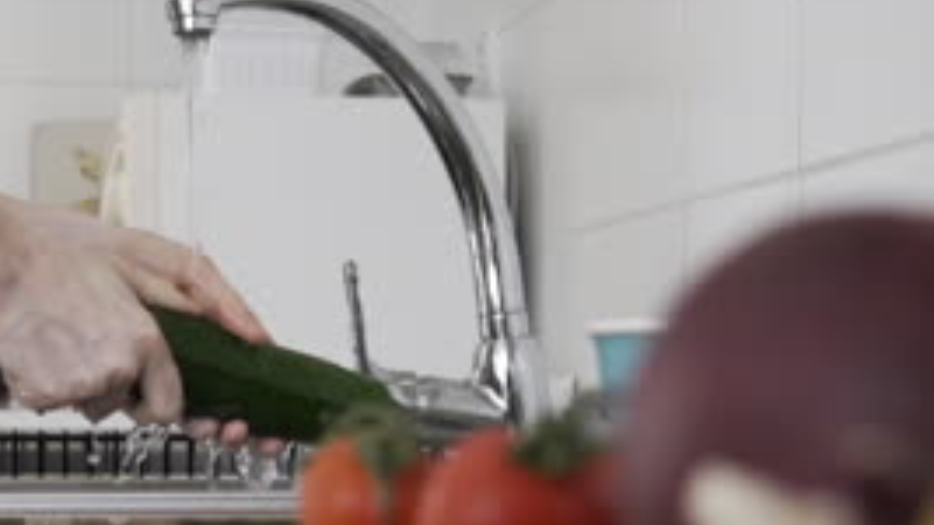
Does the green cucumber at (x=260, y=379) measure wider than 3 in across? No
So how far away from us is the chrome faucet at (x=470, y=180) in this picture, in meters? 1.242 m
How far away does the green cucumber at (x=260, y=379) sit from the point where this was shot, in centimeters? 116.2 cm
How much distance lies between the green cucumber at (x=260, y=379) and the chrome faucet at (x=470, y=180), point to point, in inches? 6.3 in
